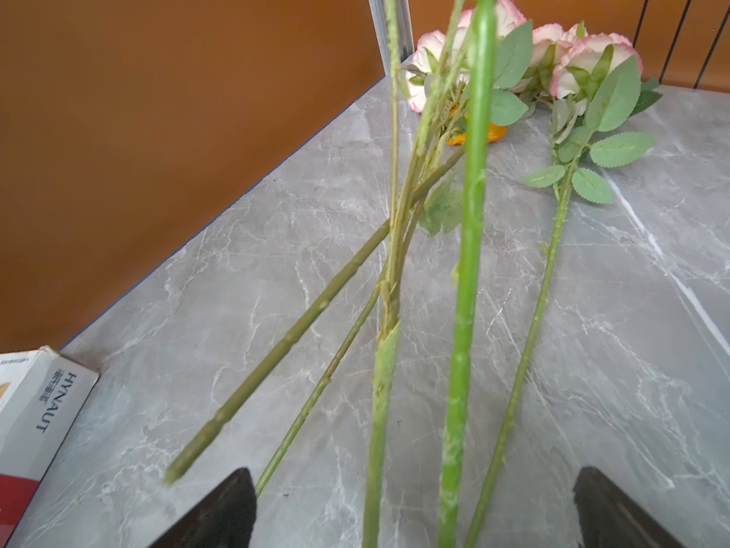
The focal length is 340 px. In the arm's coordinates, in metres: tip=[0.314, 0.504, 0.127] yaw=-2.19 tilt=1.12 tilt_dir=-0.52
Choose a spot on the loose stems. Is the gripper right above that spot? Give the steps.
Loose stems: pixel (522, 364)
Going straight down, the gripper lands at: (451, 521)
Offset right in the picture: about 0.051 m
Offset up in the picture: about 0.080 m
Picture right, in the arm's axes = (cos(yaw), sin(yaw)) = (cos(-2.19), sin(-2.19)) = (-0.580, -0.814)
Picture up, in the arm's axes = (-sin(yaw), cos(yaw)) = (0.814, -0.580)
Move = offset right * picture right + offset up * picture up = 0.051 * (-0.580, -0.814) + 0.080 * (0.814, -0.580) = (0.036, -0.088) m
New position = tip + move = (0.314, 0.504) + (0.036, -0.088) = (0.350, 0.416) m
Distance to move = sqrt(0.036^2 + (-0.088)^2) = 0.095 m
Lined up (within 0.02 m)? 0.095 >= 0.02, so no
